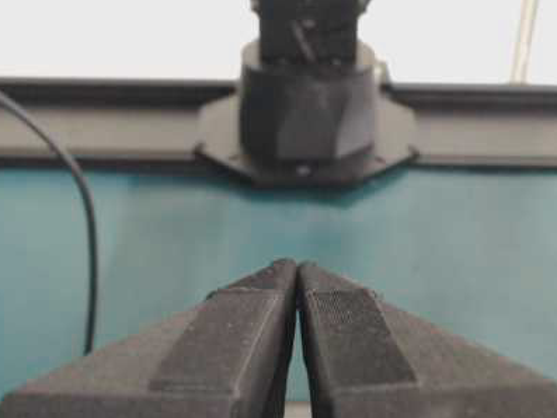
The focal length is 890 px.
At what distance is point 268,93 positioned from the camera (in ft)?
2.402

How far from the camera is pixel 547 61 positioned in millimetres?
1151

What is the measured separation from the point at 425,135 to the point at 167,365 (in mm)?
792

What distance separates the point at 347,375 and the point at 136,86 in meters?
0.865

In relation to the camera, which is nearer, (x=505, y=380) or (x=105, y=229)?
(x=505, y=380)

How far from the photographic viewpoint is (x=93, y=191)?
2.480 feet

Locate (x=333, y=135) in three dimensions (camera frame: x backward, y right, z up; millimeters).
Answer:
(-746, 46, 61)

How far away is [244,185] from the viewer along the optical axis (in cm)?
75.9

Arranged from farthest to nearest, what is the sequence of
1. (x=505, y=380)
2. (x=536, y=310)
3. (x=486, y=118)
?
(x=486, y=118) → (x=536, y=310) → (x=505, y=380)

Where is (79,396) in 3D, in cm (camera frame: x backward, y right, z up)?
(-6.8, -1.5, -1.4)

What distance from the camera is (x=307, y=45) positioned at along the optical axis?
0.707 meters

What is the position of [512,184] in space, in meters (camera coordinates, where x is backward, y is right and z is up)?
(-0.766, 0.203, 0.021)

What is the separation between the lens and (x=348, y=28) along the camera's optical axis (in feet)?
2.303

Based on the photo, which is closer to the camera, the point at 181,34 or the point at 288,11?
the point at 288,11

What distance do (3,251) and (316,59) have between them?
0.927 feet

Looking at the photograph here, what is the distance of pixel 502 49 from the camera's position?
3.810 ft

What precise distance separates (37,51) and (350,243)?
637mm

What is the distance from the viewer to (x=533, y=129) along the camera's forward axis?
86.5 centimetres

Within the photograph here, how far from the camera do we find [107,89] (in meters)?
0.919

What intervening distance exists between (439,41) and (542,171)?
422 millimetres

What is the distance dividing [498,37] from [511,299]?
0.620 metres

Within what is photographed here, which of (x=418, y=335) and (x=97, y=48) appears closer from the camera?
(x=418, y=335)

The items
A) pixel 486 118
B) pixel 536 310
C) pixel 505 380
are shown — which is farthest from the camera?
pixel 486 118
